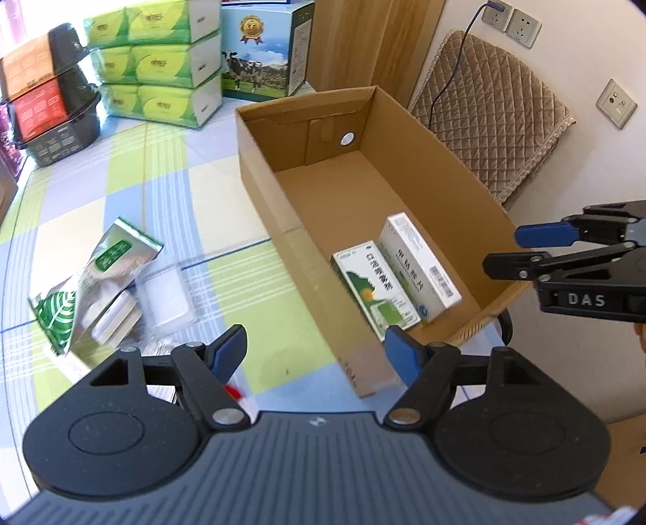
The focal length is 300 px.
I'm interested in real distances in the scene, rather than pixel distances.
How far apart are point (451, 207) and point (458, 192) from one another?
1.06 inches

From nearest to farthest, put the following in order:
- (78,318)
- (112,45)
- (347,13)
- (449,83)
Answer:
(78,318) → (112,45) → (347,13) → (449,83)

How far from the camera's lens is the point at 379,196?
44.2cm

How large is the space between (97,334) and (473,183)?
17.43 inches

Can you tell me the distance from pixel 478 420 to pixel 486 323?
0.192m

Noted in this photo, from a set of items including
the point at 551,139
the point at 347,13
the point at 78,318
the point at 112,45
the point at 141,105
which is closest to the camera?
the point at 78,318

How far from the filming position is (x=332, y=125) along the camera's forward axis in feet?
1.334

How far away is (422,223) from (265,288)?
0.242m

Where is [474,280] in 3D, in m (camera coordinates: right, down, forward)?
(0.210, 0.031, 0.363)

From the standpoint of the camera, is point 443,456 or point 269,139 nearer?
point 443,456

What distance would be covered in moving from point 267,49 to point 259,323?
45.0 cm

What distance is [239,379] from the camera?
0.293 m

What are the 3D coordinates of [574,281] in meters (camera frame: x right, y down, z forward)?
(0.125, 0.012, 0.106)

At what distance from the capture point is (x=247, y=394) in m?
0.285

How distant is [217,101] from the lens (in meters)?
0.495

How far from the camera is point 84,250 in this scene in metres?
0.336

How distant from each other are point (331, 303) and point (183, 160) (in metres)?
0.354

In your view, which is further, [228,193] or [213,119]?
[213,119]

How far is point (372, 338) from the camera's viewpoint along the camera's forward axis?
0.199 m

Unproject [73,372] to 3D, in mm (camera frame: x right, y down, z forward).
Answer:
(-261, 123, 227)

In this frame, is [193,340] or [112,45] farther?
[112,45]

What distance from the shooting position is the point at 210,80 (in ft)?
1.442

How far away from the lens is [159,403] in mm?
60
